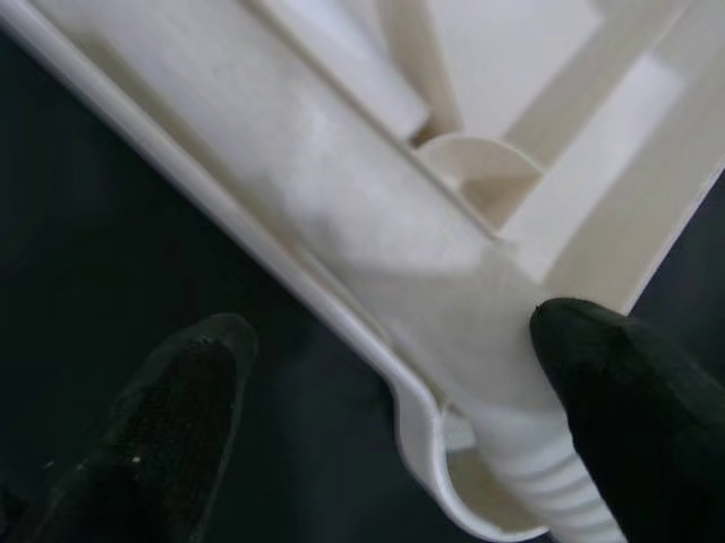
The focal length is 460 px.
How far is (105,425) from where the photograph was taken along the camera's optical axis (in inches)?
2.55

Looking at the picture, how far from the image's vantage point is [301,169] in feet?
0.321

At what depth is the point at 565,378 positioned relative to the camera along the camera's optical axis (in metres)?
0.085

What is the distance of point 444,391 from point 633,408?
0.047 metres

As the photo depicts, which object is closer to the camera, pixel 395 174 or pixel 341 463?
pixel 395 174

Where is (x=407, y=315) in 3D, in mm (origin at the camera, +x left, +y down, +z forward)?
(-9, 10, 105)

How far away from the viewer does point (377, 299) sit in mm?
106

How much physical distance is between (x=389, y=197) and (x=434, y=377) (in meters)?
0.043

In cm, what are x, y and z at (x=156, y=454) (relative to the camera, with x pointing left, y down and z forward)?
(2.9, 2.6, 6.3)

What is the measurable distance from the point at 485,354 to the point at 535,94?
139 mm

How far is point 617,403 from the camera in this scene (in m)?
0.070

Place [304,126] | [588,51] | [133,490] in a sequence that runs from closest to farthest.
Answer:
[133,490]
[304,126]
[588,51]

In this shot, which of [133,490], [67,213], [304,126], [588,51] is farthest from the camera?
[588,51]

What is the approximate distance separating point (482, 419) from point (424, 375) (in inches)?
0.64

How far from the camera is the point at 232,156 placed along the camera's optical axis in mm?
100

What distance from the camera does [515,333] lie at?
4.02 inches

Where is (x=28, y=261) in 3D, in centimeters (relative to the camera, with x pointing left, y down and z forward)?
(10.2, -0.2, 13.8)

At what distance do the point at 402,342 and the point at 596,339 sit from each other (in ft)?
0.140

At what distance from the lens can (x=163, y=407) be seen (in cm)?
6.8

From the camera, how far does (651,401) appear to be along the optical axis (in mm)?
66

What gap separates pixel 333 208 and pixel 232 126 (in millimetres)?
28

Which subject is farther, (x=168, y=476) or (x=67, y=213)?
(x=67, y=213)

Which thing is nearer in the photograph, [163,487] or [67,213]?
[163,487]
